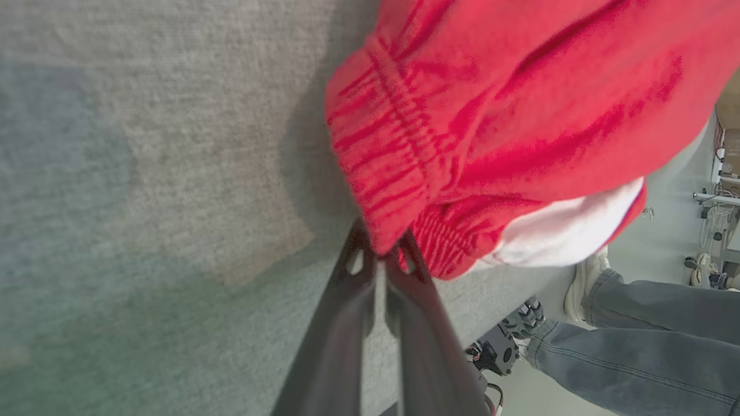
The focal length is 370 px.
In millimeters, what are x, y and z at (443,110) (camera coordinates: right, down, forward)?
(16, -21, 78)

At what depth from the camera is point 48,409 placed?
7.3cm

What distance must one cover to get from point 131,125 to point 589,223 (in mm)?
128

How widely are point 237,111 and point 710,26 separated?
13.7cm

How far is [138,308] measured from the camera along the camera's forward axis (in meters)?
0.079

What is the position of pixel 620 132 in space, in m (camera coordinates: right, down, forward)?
(0.071, -0.021, 0.103)

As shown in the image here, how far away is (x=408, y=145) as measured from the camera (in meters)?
0.079

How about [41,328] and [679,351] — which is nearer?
[41,328]

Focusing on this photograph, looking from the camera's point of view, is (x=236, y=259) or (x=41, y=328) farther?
(x=236, y=259)

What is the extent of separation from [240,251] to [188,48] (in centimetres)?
4.6

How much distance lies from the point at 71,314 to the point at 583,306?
1.221 m

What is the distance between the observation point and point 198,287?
0.086 meters

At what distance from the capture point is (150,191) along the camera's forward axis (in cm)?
7.4

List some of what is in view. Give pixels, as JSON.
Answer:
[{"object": "gathered red band", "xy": [381, 172]}]

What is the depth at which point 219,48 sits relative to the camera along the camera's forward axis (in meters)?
0.076

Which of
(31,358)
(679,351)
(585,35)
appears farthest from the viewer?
(679,351)

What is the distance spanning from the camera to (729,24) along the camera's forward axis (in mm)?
111

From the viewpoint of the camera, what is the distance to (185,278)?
0.083 metres
